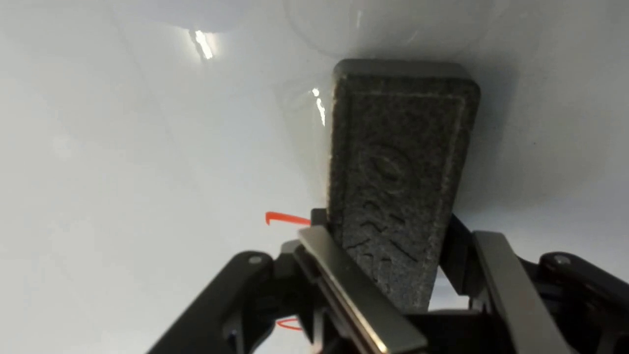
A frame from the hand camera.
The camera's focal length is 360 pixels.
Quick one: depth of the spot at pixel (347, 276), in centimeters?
Roughly 9.8 cm.
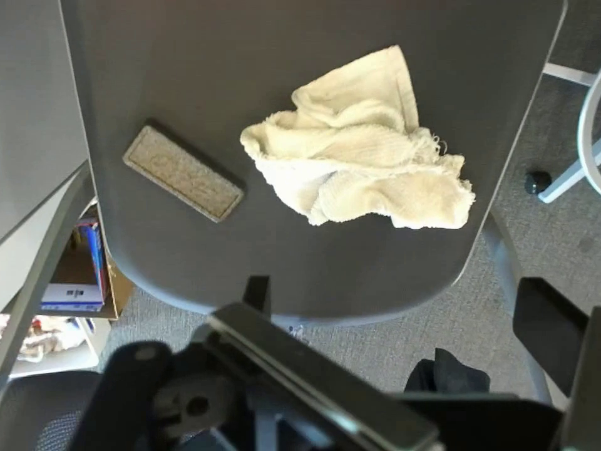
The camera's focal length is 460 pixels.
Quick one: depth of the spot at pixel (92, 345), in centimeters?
Roughly 139.5 cm.
